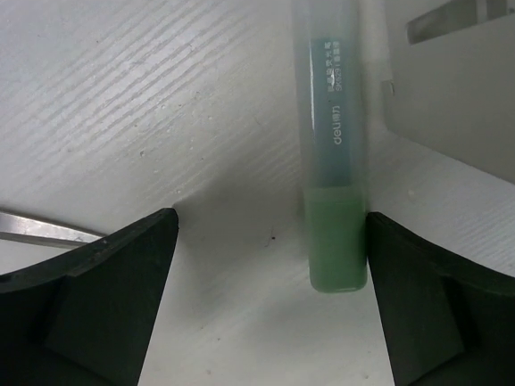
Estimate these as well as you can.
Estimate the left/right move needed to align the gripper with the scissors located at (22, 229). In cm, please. 10.8 cm to the left
